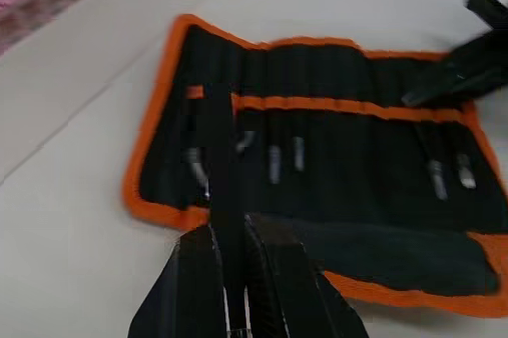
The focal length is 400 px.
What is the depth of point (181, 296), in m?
0.065
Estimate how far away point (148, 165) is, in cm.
23.6
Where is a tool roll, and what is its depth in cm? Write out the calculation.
Position in the image: (391, 194)
Edges: (139, 136), (506, 193)
Apparent span = √((506 - 139)² + (193 - 136)²) = 371 px
Physical span ≈ 21.5 cm
Distance from the camera = focal length × physical span / apparent span = 400 × 21.5 / 371 = 23.2 cm
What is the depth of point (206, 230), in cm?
8.9
